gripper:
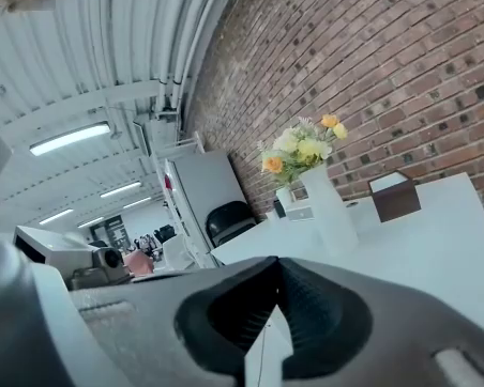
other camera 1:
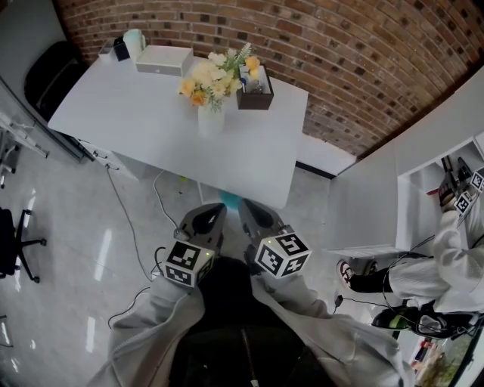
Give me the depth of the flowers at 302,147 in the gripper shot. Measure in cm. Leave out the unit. 34
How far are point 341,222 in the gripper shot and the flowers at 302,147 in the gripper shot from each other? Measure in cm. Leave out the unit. 22
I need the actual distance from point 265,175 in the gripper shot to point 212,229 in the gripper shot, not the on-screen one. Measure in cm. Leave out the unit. 64
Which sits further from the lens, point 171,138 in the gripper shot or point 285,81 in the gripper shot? point 171,138 in the gripper shot
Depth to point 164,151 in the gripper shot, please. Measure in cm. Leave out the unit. 202
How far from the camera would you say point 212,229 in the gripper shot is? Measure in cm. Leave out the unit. 139
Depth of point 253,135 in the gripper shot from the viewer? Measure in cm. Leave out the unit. 126
